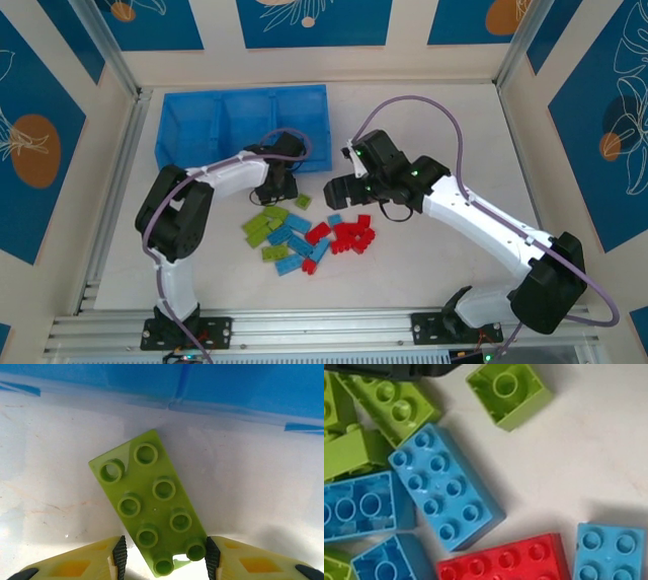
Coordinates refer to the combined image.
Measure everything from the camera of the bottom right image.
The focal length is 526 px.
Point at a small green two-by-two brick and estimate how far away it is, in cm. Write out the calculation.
Location: (509, 385)
Opposite edges: (482, 407), (533, 371)
Span in the image = sqrt((533 - 482)^2 + (407 - 371)^2) = 62 px
Actual span ≈ 3.3 cm
Depth = focal length * actual span / span in the image = 526 * 3.3 / 62 = 28.0 cm
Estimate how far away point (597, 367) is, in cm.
27.6
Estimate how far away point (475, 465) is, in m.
0.289
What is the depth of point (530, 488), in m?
0.280
